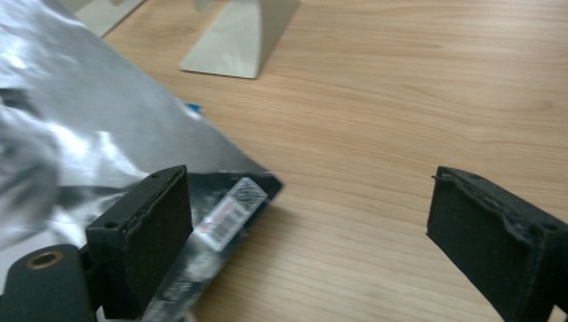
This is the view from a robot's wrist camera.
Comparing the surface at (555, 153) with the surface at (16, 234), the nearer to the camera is the surface at (16, 234).
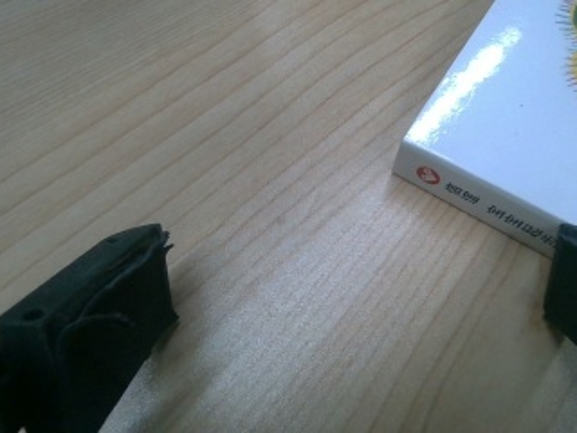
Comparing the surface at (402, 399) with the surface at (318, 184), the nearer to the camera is the surface at (402, 399).
